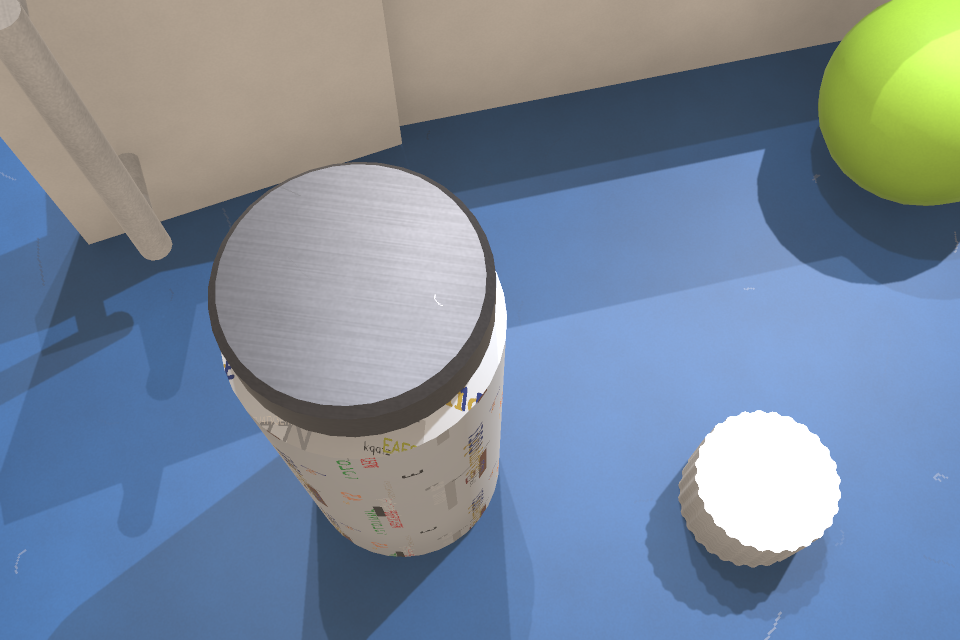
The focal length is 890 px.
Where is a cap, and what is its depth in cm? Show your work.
Position in the image: (759, 489)
Edges: (706, 549), (811, 433)
Size in the image = sqrt((811 - 706)^2 + (549 - 433)^2) = 156 px
Actual size: about 5.0 cm
Depth = focal length * actual size / size in the image = 890 * 5.0 / 156 = 28.5 cm
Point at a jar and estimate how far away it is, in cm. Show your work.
Position in the image: (369, 348)
Edges: (241, 401), (506, 318)
Size in the image = sqrt((506 - 241)^2 + (401 - 318)^2) = 278 px
Actual size: about 5.8 cm
Depth = focal length * actual size / size in the image = 890 * 5.8 / 278 = 18.6 cm
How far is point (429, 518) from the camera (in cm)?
24.3
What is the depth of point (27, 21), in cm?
20.7
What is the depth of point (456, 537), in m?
0.28
